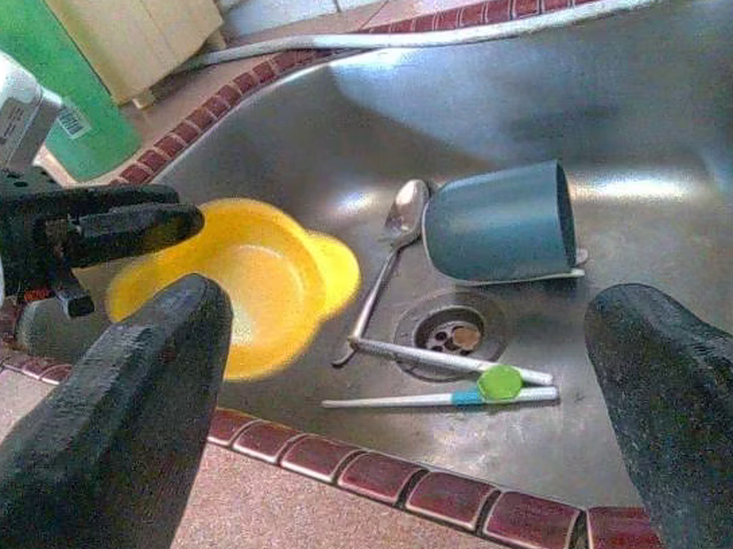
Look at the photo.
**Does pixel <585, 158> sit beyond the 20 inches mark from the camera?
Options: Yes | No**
No

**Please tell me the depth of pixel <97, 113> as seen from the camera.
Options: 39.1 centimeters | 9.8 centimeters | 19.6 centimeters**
39.1 centimeters

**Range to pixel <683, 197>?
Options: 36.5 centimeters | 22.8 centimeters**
36.5 centimeters

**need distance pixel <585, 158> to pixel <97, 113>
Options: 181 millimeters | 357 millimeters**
357 millimeters

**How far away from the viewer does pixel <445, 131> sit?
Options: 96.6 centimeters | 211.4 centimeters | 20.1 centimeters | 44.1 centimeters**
44.1 centimeters

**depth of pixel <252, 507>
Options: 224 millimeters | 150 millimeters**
150 millimeters

